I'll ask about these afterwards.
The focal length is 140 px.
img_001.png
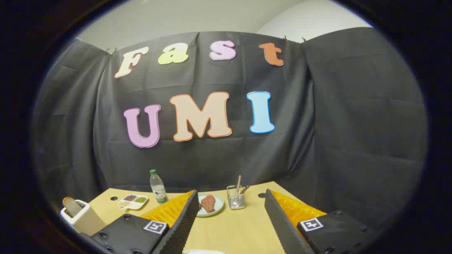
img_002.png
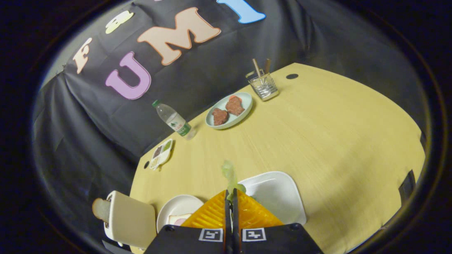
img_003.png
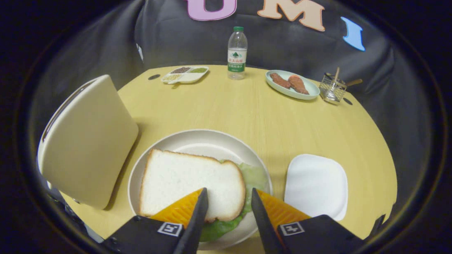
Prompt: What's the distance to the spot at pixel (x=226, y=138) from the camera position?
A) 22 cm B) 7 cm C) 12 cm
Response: A) 22 cm

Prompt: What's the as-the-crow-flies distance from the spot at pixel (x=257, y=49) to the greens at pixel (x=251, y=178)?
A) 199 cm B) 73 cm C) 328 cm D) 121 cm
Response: B) 73 cm

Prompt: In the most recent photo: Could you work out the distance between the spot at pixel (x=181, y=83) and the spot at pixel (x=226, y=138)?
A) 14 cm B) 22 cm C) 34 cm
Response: C) 34 cm

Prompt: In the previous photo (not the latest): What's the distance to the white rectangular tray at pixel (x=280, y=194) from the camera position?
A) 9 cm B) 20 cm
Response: B) 20 cm

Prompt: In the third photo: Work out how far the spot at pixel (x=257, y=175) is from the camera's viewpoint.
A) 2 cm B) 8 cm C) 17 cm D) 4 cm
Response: C) 17 cm

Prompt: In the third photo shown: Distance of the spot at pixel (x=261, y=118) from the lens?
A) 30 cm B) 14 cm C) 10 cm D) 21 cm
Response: A) 30 cm

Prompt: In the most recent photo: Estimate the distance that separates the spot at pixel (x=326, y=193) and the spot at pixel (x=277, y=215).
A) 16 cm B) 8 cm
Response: A) 16 cm

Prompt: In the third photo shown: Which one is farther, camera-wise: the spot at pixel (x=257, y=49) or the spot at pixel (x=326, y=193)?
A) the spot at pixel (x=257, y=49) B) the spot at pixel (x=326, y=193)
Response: A) the spot at pixel (x=257, y=49)

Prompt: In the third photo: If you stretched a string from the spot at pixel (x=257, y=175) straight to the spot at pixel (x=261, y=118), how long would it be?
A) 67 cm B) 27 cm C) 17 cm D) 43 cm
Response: C) 17 cm

